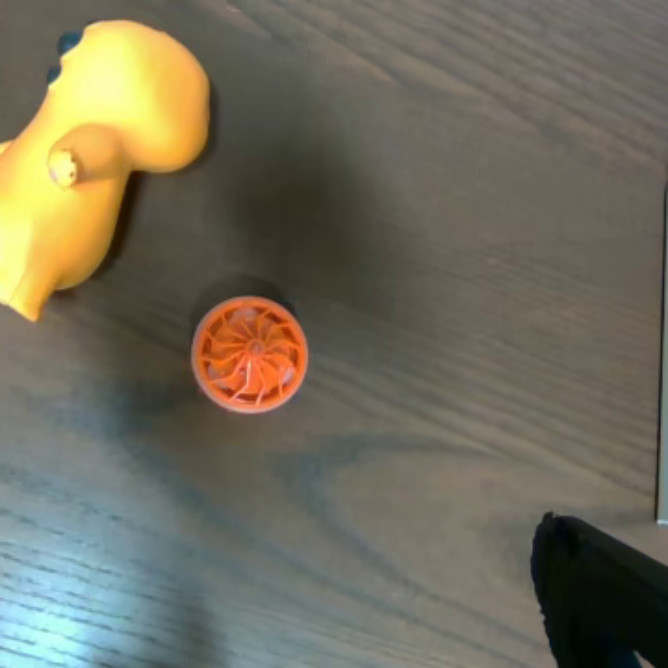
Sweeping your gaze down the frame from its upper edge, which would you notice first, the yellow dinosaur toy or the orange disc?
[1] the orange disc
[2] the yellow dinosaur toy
2
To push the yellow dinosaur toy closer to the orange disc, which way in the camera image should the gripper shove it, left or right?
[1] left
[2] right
2
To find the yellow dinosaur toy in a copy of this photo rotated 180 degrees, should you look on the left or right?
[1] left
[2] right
2
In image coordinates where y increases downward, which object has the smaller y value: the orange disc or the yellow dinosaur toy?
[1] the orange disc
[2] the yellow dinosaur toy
2
